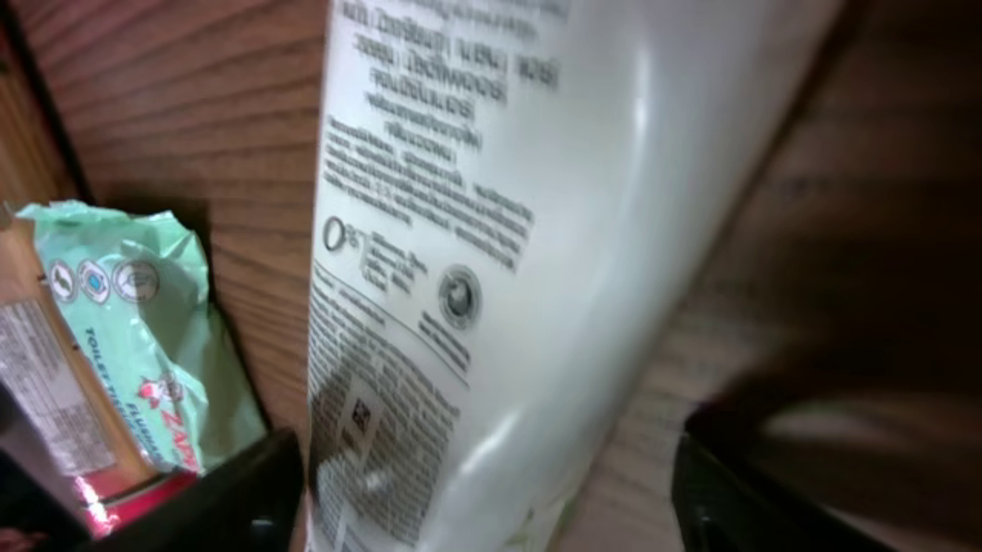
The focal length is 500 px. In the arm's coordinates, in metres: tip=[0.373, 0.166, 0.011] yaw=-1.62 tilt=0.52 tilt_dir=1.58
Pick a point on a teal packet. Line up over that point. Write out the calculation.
Teal packet: pixel (125, 261)
Spot straight below the gripper: (535, 391)
Offset right in the picture ≈ -0.132 m
Offset up in the picture ≈ 0.009 m
Picture right, in the arm's axes = (cos(yaw), sin(yaw)) = (cos(-1.62), sin(-1.62)) = (-0.049, -0.999)
Picture up, in the arm's axes = (-sin(yaw), cos(yaw)) = (0.999, -0.049)
Move = offset right · picture right + offset up · picture up = -0.132 · (-0.049, -0.999) + 0.009 · (0.999, -0.049) = (0.015, 0.131) m
Target = tip + move = (0.373, 0.166) + (0.015, 0.131) = (0.388, 0.297) m
Distance to move = √(0.015² + 0.131²) = 0.132 m
Lined up to begin with (within 0.02 m)? 0.132 ≥ 0.02, so no
